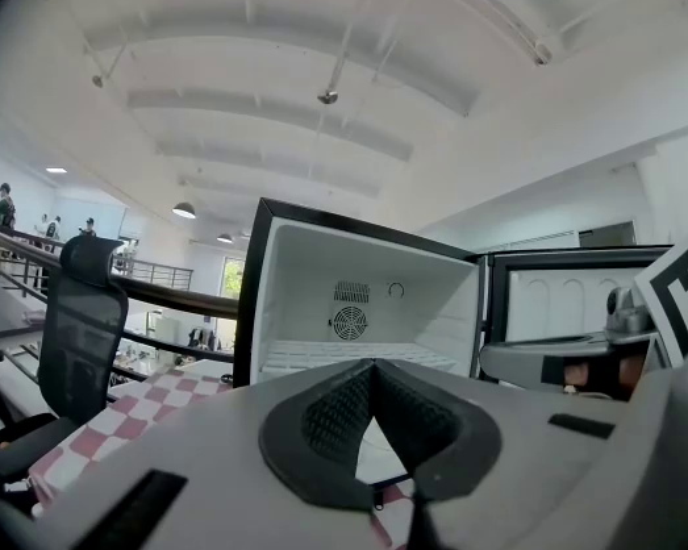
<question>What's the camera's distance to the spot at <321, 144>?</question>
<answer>314 centimetres.</answer>
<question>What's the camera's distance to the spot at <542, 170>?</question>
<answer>104 centimetres.</answer>
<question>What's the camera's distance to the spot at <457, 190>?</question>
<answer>211 centimetres.</answer>
